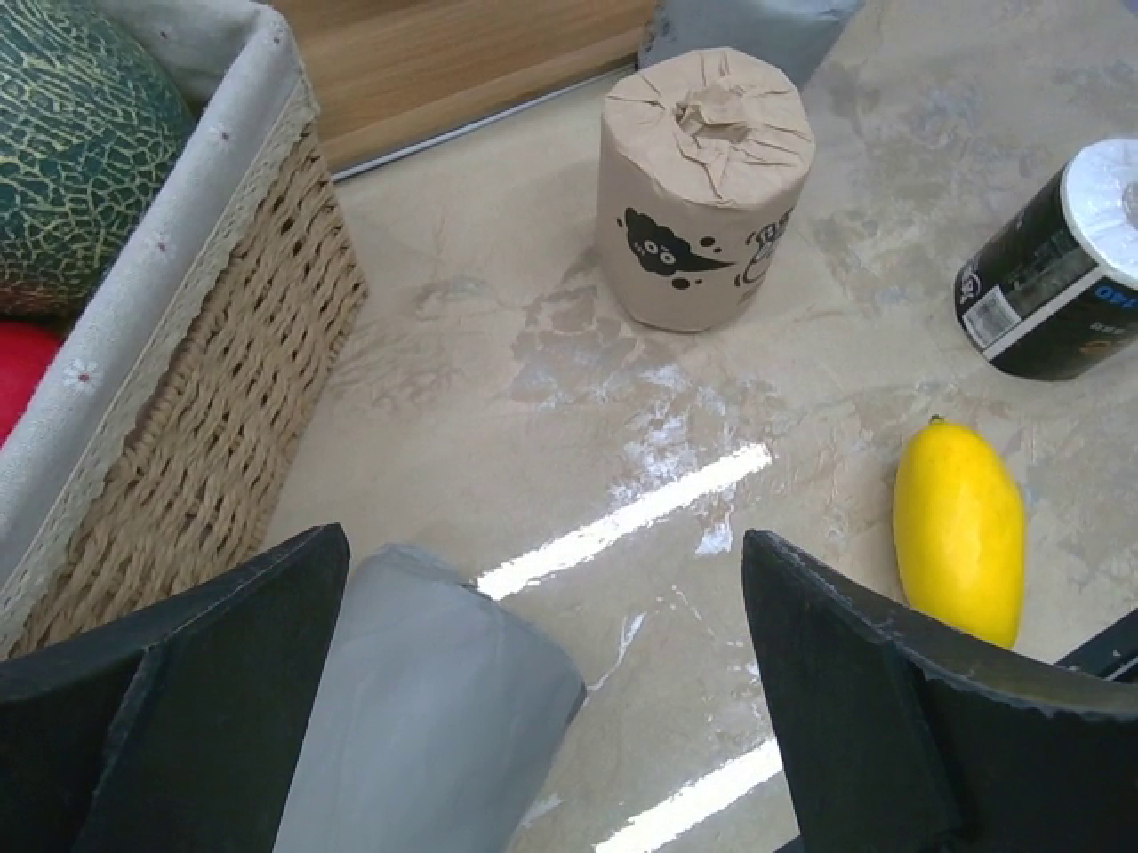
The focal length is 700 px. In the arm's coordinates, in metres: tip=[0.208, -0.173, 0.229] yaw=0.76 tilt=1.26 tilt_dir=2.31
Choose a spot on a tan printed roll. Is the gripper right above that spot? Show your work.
Tan printed roll: pixel (705, 132)
Where the gripper would land: (537, 631)
Error right in the picture ≈ 0.077 m
Error up in the picture ≈ 0.232 m
Picture right, in the arm's axes = (cos(yaw), sin(yaw)) = (cos(0.76), sin(0.76)) = (0.725, 0.689)
Picture up, in the arm's axes = (-sin(yaw), cos(yaw)) = (-0.689, 0.725)
Move = error right * picture right + error up * picture up = 0.077 * (0.725, 0.689) + 0.232 * (-0.689, 0.725) = (-0.104, 0.221) m
Goal = tip + move = (0.208, -0.173) + (-0.104, 0.221) = (0.104, 0.048) m
Distance to move = sqrt((-0.104)^2 + 0.221^2) = 0.244 m
Lined up (within 0.02 m)? 0.244 >= 0.02, so no
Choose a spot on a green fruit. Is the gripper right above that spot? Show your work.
Green fruit: pixel (96, 123)
Where the gripper would land: (537, 631)
Error right in the picture ≈ -0.147 m
Error up in the picture ≈ 0.146 m
Picture right, in the arm's axes = (cos(yaw), sin(yaw)) = (cos(0.76), sin(0.76)) = (0.725, 0.689)
Picture up, in the arm's axes = (-sin(yaw), cos(yaw)) = (-0.689, 0.725)
Move = error right * picture right + error up * picture up = -0.147 * (0.725, 0.689) + 0.146 * (-0.689, 0.725) = (-0.207, 0.005) m
Goal = tip + move = (0.208, -0.173) + (-0.207, 0.005) = (0.001, -0.168) m
Distance to move = sqrt((-0.207)^2 + 0.005^2) = 0.207 m
Lined up (within 0.02 m)? 0.207 >= 0.02, so no
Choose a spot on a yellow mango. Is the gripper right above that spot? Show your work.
Yellow mango: pixel (957, 507)
Where the gripper would land: (537, 631)
Error right in the picture ≈ 0.204 m
Error up in the picture ≈ 0.064 m
Picture right, in the arm's axes = (cos(yaw), sin(yaw)) = (cos(0.76), sin(0.76)) = (0.725, 0.689)
Picture up, in the arm's axes = (-sin(yaw), cos(yaw)) = (-0.689, 0.725)
Move = error right * picture right + error up * picture up = 0.204 * (0.725, 0.689) + 0.064 * (-0.689, 0.725) = (0.104, 0.187) m
Goal = tip + move = (0.208, -0.173) + (0.104, 0.187) = (0.312, 0.014) m
Distance to move = sqrt(0.104^2 + 0.187^2) = 0.214 m
Lined up (within 0.02 m)? 0.214 >= 0.02, so no
